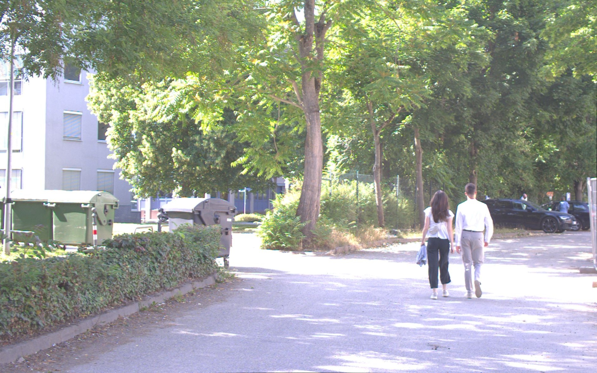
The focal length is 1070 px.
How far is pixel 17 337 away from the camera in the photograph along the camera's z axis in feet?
30.5

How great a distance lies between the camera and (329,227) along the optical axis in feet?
88.3

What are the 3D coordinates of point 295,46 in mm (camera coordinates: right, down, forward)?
(-27, -3437, 26971)

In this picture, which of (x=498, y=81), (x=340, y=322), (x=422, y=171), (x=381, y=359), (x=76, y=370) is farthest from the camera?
(x=422, y=171)

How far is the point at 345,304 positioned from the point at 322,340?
3733 mm

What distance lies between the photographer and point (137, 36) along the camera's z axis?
1240 centimetres

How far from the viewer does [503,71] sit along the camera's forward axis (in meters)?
37.2

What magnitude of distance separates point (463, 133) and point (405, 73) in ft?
45.7

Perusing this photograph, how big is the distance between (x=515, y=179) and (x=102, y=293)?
4521 cm

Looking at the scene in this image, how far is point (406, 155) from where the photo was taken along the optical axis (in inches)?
1919

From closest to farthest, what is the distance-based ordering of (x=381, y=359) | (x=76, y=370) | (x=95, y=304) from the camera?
(x=76, y=370) < (x=381, y=359) < (x=95, y=304)

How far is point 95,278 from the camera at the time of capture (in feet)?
37.9

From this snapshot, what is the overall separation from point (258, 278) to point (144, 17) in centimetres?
764

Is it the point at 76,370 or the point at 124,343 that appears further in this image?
the point at 124,343

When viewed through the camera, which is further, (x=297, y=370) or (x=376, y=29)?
(x=376, y=29)

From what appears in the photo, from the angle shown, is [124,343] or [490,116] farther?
[490,116]

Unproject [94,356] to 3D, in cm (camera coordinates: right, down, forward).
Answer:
(-183, 156, 967)

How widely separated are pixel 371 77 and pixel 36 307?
23267 mm

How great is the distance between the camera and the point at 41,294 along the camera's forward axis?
31.9ft

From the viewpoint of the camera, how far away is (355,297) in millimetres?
16163

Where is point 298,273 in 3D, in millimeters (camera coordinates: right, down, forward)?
(37, 1762, 20849)

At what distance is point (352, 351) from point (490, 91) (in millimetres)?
26977

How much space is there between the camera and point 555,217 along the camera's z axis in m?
46.9
